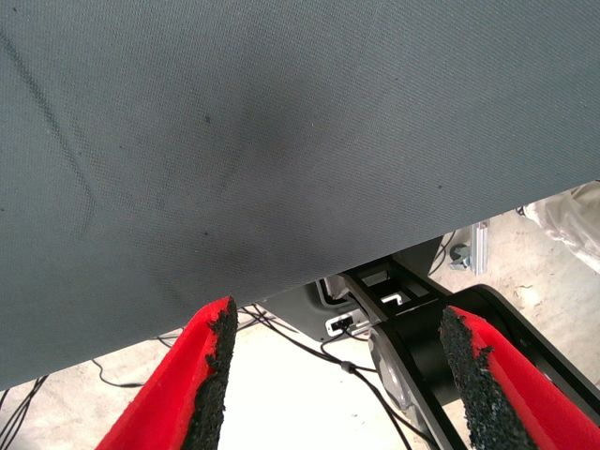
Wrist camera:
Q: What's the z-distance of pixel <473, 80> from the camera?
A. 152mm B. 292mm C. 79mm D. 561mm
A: A.
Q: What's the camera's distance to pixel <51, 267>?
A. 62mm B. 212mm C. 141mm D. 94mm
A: C.
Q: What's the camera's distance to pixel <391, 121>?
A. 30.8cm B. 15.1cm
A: B.
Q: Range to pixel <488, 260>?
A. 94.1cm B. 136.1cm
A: B.
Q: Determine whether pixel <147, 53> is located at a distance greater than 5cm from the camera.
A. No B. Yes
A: B.
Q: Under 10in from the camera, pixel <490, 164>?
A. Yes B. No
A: A.
